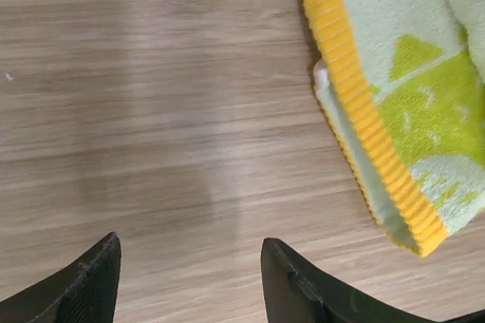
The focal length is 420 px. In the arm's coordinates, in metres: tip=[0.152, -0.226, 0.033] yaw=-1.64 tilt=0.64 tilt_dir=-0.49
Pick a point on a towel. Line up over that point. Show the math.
Towel: at (400, 90)
Going straight down, the gripper lands at: (177, 224)
Offset right in the picture ≈ 0.096 m
Offset up in the picture ≈ 0.054 m
Picture right, in the arm's axes = (cos(yaw), sin(yaw)) = (cos(-1.64), sin(-1.64)) = (-0.069, -0.998)
Picture up, in the arm's axes = (-sin(yaw), cos(yaw)) = (0.998, -0.069)
Move = offset right × picture right + offset up × picture up = 0.096 × (-0.069, -0.998) + 0.054 × (0.998, -0.069) = (0.047, -0.100) m
Target = tip + move = (0.152, -0.226) + (0.047, -0.100) = (0.199, -0.326) m
Distance to move = √(0.047² + (-0.100)²) = 0.110 m
Lined up already (within 0.02 m)? 0.110 ≥ 0.02, so no
